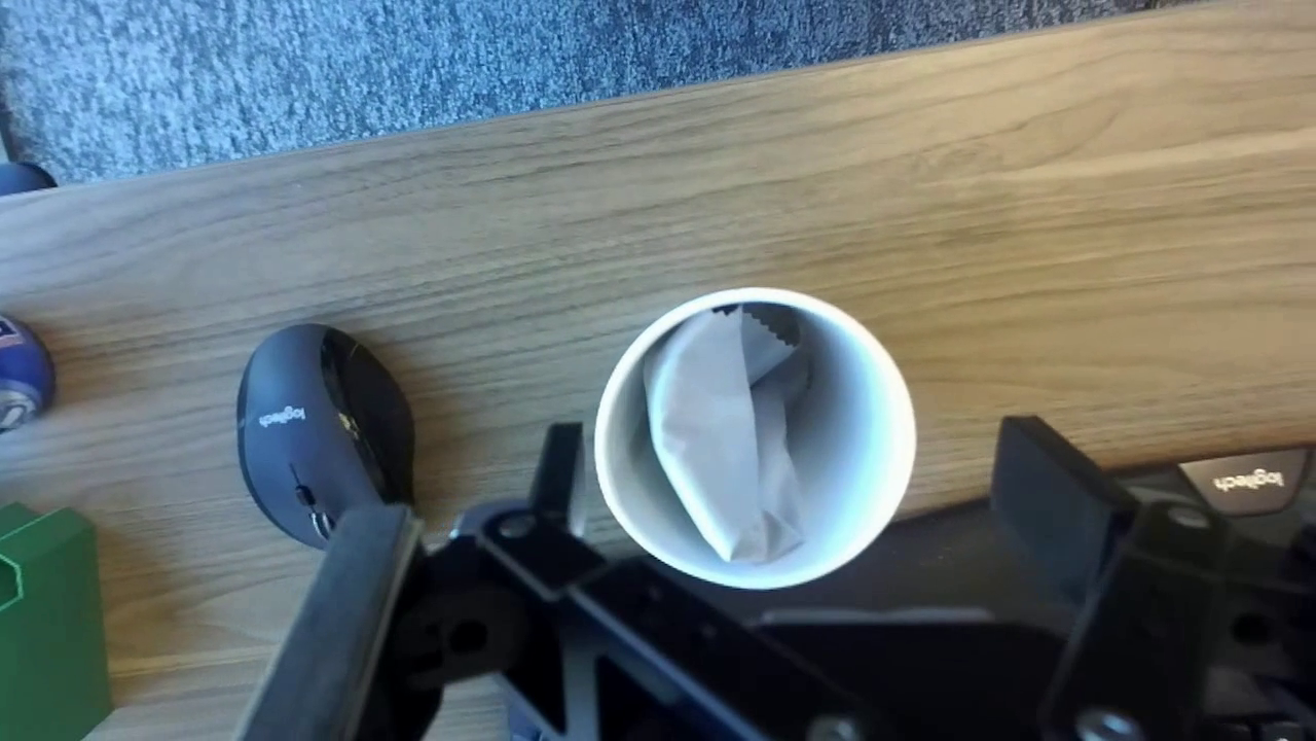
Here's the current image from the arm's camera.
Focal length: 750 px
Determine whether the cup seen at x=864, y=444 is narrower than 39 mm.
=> no
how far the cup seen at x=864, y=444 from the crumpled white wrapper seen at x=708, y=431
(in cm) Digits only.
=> 5.0
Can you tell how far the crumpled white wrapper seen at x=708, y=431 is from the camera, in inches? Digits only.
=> 8.9
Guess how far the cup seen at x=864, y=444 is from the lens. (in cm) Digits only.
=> 23.5
